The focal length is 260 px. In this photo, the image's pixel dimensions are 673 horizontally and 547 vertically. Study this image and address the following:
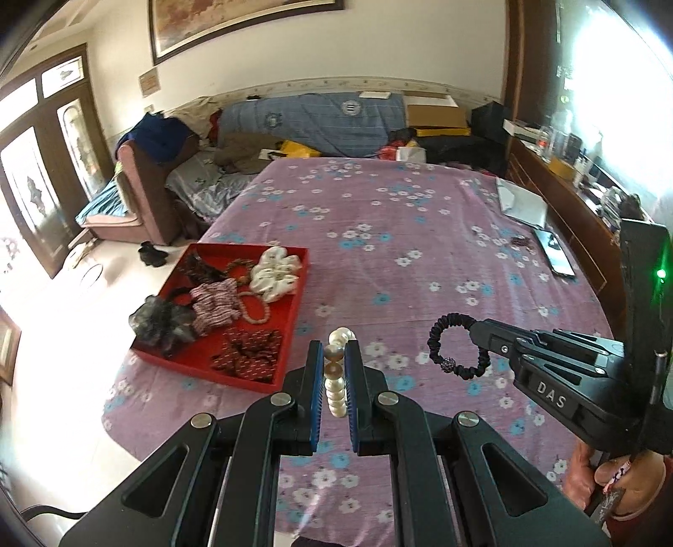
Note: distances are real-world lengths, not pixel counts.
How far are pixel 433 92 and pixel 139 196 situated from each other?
217.8 cm

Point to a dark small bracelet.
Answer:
(520,242)

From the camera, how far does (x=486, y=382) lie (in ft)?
0.921

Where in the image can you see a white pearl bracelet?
(335, 379)

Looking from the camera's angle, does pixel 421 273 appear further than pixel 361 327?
Yes

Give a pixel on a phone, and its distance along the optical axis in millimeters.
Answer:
(555, 253), 436 millimeters

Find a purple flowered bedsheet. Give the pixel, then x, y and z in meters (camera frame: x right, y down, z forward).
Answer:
(421, 236), at (0.170, -0.089, 0.487)

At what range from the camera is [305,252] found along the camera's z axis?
415mm

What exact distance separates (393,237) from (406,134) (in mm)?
1155

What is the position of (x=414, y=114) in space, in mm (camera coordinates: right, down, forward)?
(424, -893, 1134)

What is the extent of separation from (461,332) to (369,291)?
153 mm

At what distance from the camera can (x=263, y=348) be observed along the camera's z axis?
0.306m

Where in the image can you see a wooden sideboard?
(581, 219)

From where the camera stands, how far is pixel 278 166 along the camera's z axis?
0.744 m

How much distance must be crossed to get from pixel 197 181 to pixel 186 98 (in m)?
1.218

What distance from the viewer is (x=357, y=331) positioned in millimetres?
348

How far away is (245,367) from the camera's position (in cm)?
28.2

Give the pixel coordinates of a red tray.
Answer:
(290, 312)

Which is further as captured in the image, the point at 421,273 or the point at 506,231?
the point at 506,231

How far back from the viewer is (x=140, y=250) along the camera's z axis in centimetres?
152.4

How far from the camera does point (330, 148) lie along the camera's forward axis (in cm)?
156.2

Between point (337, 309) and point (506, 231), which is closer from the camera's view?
point (337, 309)

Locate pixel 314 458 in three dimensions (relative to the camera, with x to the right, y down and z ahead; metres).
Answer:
(-0.022, 0.192, 0.233)
